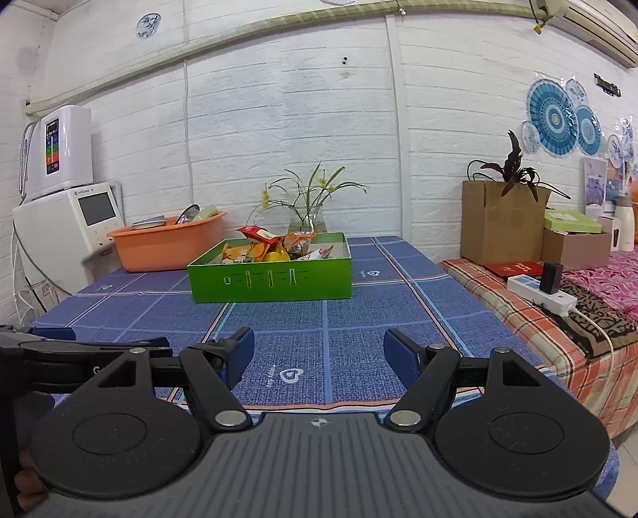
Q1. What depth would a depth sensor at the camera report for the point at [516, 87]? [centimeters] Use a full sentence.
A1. The depth of the point at [516, 87] is 77.0 centimetres.

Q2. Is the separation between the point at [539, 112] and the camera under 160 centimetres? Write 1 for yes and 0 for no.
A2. 1

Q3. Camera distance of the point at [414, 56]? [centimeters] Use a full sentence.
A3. Relative to the camera, the point at [414, 56] sits at a depth of 75.9 centimetres.

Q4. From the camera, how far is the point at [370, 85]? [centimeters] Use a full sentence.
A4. Along the camera's viewing axis, the point at [370, 85] is 79.3 centimetres out.

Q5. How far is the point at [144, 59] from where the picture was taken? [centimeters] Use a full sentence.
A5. In this image, the depth of the point at [144, 59] is roughly 73.1 centimetres.

